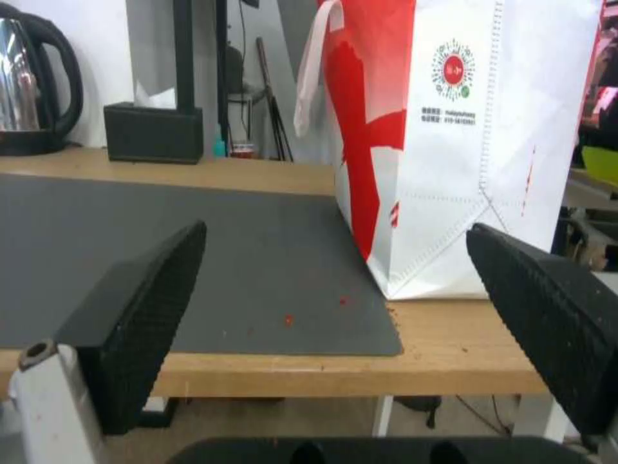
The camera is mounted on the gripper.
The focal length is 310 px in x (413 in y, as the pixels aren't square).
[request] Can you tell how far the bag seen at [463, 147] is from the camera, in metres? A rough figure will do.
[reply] 0.32
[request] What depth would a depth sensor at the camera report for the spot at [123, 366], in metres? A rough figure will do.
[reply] 0.07
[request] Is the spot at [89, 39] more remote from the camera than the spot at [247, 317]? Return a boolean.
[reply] true
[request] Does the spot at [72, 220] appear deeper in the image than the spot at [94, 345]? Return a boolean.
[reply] true
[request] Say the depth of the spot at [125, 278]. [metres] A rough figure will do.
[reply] 0.08
